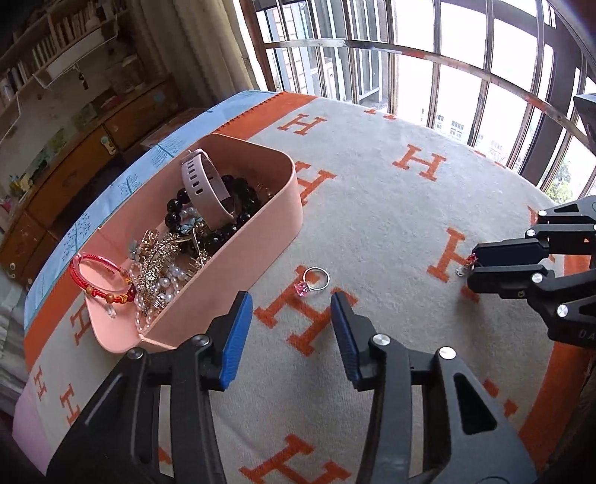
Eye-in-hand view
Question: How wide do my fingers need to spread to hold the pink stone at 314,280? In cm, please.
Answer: approx. 2.2 cm

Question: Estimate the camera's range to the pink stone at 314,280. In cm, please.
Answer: approx. 14.5 cm

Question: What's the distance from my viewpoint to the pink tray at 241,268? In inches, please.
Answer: approx. 5.2 in

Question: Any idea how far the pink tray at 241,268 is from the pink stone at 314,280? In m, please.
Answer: approx. 0.047 m

